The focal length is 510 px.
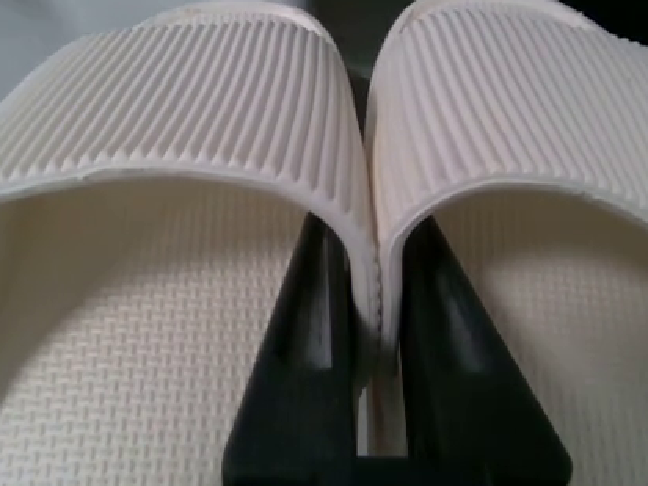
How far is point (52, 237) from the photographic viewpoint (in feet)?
0.536

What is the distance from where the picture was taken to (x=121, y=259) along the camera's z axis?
176mm

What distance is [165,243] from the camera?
0.565 ft

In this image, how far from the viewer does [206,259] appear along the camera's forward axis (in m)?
0.170
